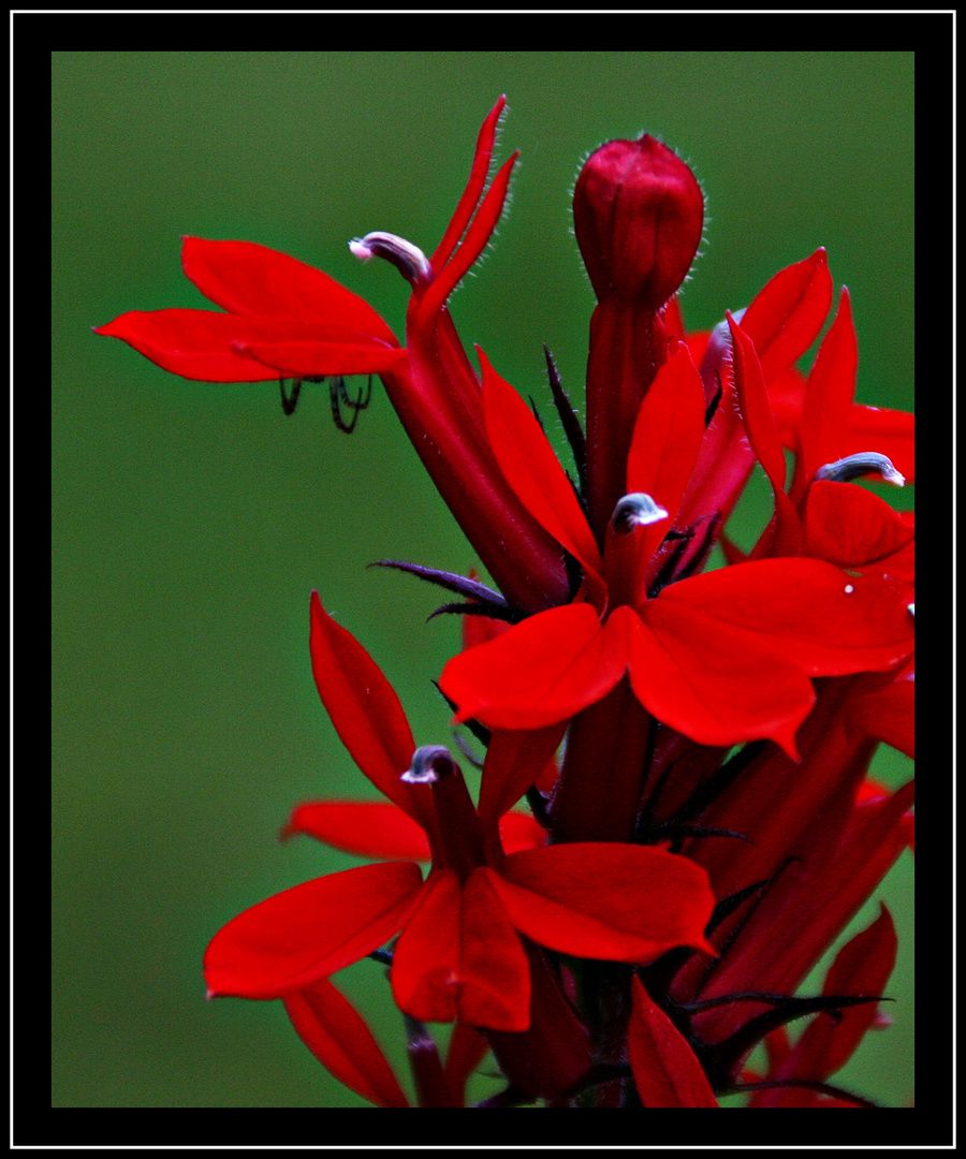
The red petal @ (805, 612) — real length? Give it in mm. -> Approximately 16 mm.
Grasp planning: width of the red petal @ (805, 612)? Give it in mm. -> It's about 7 mm across.
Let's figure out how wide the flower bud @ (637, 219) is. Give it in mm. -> Just about 9 mm.
